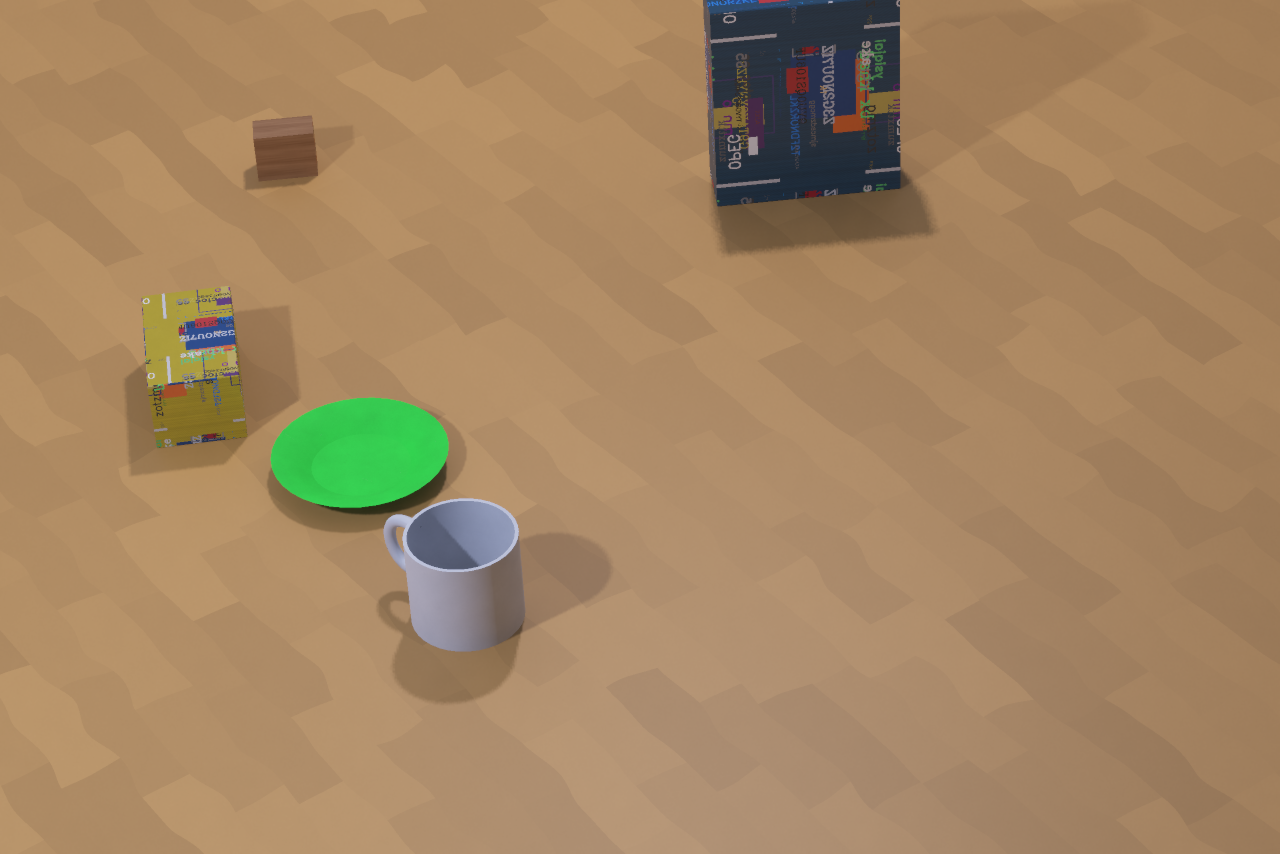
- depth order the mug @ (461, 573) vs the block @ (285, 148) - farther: block
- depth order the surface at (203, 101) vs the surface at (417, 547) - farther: surface at (203, 101)
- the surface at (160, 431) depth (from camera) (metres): 3.11
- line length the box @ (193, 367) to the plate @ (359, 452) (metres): 0.16
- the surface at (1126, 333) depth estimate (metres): 3.19
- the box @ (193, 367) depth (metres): 3.10
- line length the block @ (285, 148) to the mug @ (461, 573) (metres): 0.71
